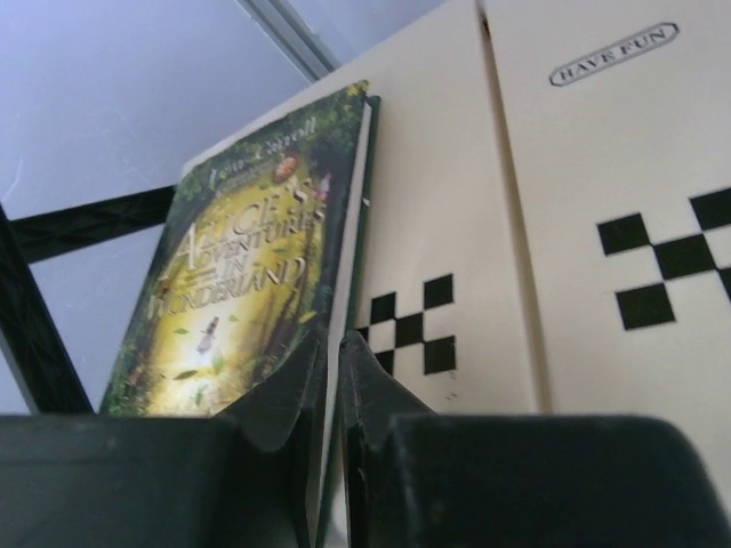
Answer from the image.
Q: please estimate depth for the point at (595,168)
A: about 16.2 centimeters
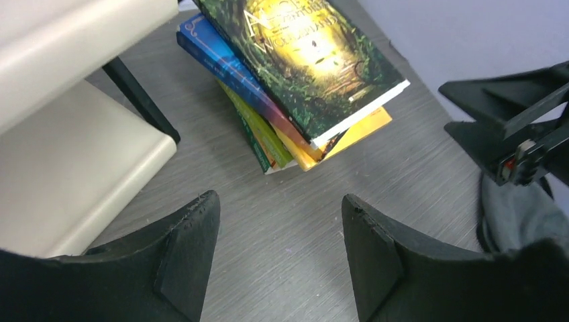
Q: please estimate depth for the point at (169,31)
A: about 44.3 centimeters
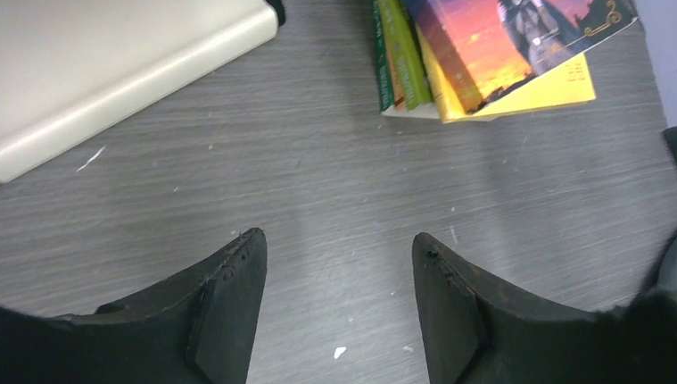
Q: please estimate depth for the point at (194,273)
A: about 10.0 centimeters
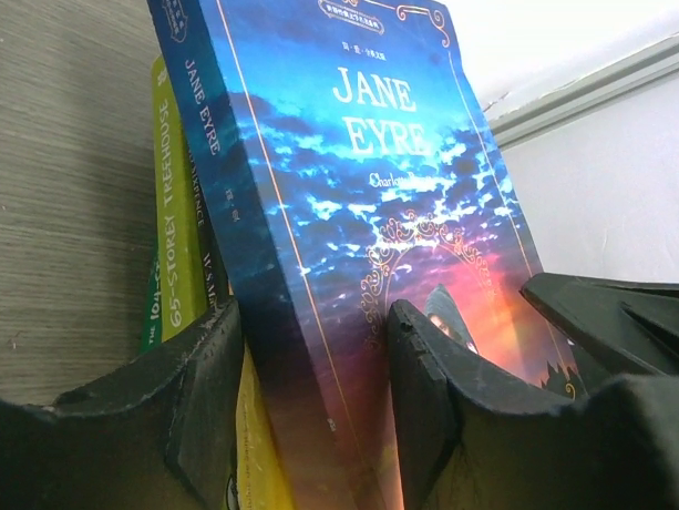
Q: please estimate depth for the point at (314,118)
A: about 14.7 centimeters
